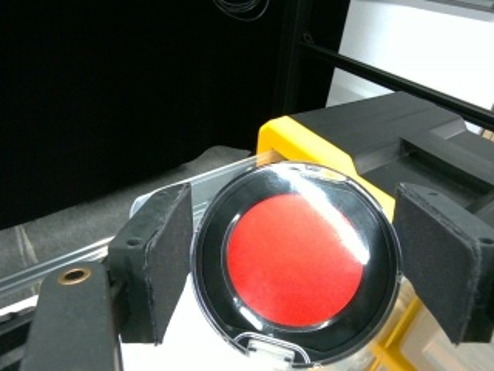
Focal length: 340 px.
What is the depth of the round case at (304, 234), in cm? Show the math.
Actual span ~ 5.0 cm
Edge pixels: (271, 352), (323, 167)
Span in pixels = sqrt((323 - 271)**2 + (352 - 167)**2) = 192 px
Distance = focal length * actual span / span in pixels = 340 * 5.0 / 192 = 8.9 cm
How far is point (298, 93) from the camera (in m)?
1.50
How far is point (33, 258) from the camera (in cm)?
122.5
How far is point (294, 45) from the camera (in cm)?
133.5
